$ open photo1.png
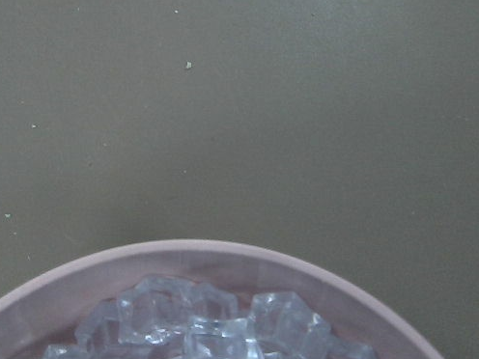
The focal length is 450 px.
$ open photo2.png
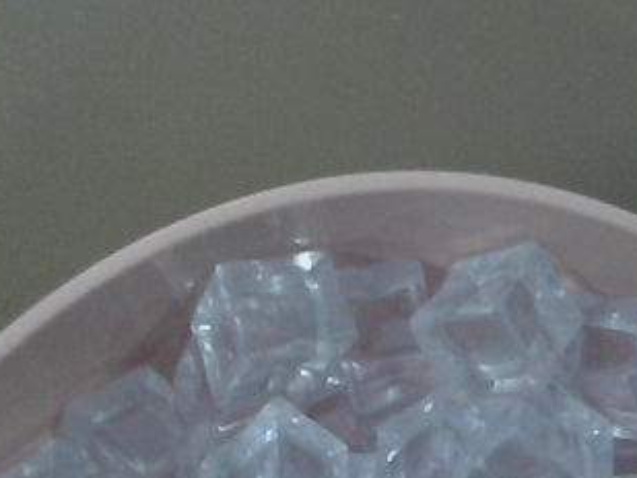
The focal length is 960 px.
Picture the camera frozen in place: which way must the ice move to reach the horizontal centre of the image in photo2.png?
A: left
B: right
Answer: A: left
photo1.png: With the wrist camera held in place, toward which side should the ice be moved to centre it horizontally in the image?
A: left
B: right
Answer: B: right
